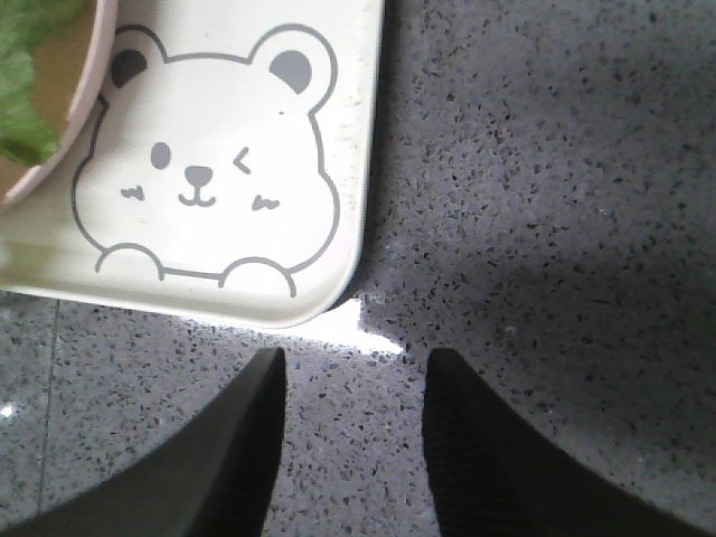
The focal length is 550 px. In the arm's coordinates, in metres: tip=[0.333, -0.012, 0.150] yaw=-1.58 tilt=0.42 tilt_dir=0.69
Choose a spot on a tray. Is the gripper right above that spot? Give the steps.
Tray: at (205, 196)
Spot straight below the gripper: (418, 325)
Offset right in the image ~ -0.085 m
Offset up in the image ~ 0.045 m
Image right, in the arm's axes = (cos(yaw), sin(yaw)) = (cos(-1.58), sin(-1.58)) = (-0.009, -1.000)
Image up, in the arm's axes = (-sin(yaw), cos(yaw)) = (1.000, -0.009)
Move = offset right * image right + offset up * image up = -0.085 * (-0.009, -1.000) + 0.045 * (1.000, -0.009) = (0.046, 0.085) m
Goal = tip + move = (0.333, -0.012) + (0.046, 0.085) = (0.379, 0.073) m
Distance to move = sqrt(0.046**2 + 0.085**2) = 0.097 m
Lined up (within 0.02 m)? 0.097 >= 0.02, so no
